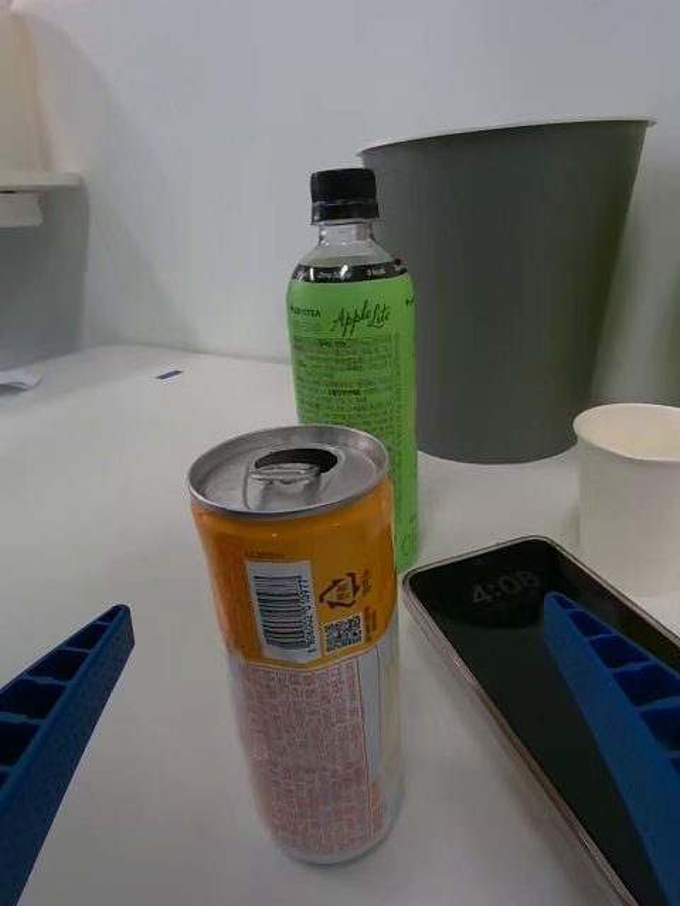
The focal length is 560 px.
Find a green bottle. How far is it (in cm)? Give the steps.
Position in the image: (353, 354)
Edges: (294, 373), (416, 369)
Size in pixels = sqrt((416 - 294)^2 + (373 - 369)^2) = 122 px
Real size ≈ 6.0 cm
Depth = focal length * real size / size in pixels = 560 * 6.0 / 122 = 27.5 cm
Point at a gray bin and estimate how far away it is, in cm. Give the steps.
Position in the image: (516, 282)
Edges: (505, 128), (544, 457)
Size in pixels = sqrt((544 - 505)^2 + (457 - 128)^2) = 331 px
Real size ≈ 23.2 cm
Depth = focal length * real size / size in pixels = 560 * 23.2 / 331 = 39.3 cm
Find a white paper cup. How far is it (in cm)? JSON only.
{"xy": [633, 489], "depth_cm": 25.3}
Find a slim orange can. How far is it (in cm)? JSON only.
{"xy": [310, 637], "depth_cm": 13.5}
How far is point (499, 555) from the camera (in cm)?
25.8
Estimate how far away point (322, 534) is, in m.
0.12
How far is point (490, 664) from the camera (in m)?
0.20
